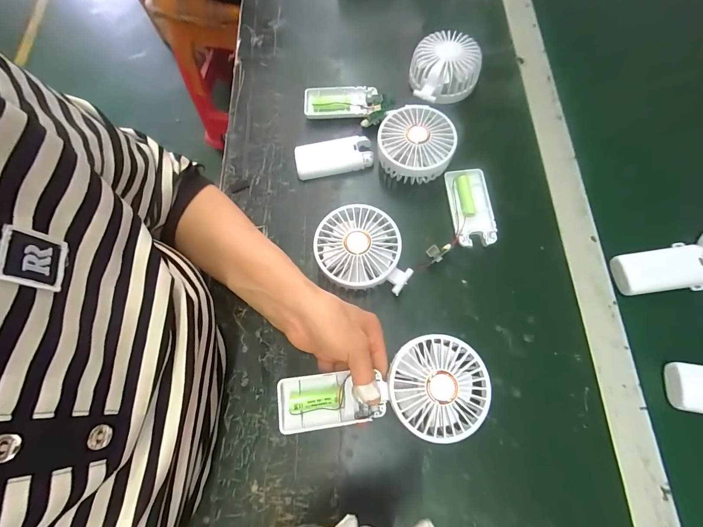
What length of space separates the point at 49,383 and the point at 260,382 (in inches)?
7.25

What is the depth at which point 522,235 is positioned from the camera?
14.55 inches

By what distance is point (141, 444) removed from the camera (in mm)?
194

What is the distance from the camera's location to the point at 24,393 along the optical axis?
0.153 meters

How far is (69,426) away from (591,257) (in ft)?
1.491

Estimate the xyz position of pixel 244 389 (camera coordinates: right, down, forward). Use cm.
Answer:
(-10.7, 12.5, 32.4)

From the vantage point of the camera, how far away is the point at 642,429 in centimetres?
30.4

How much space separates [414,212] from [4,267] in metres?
0.336

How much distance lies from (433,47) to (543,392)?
1.363ft

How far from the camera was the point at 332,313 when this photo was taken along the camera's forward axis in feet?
0.875

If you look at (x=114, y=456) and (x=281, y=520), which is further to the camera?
(x=281, y=520)

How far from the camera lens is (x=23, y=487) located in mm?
147

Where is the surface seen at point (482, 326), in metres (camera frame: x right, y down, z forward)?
(0.135, 0.065, 0.336)

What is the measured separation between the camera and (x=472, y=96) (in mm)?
442

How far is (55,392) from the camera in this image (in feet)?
0.532

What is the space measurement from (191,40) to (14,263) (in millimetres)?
1019

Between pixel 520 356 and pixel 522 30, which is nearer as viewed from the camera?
pixel 520 356

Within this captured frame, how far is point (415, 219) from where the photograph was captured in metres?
0.378

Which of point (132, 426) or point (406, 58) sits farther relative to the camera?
point (406, 58)

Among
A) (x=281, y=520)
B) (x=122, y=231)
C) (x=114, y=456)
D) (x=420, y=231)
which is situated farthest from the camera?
(x=420, y=231)

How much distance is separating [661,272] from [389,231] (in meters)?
0.299

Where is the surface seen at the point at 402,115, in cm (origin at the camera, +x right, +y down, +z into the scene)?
(5.9, -17.0, 37.5)

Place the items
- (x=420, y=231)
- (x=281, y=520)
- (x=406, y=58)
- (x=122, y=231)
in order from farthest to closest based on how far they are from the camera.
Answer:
1. (x=406, y=58)
2. (x=420, y=231)
3. (x=281, y=520)
4. (x=122, y=231)
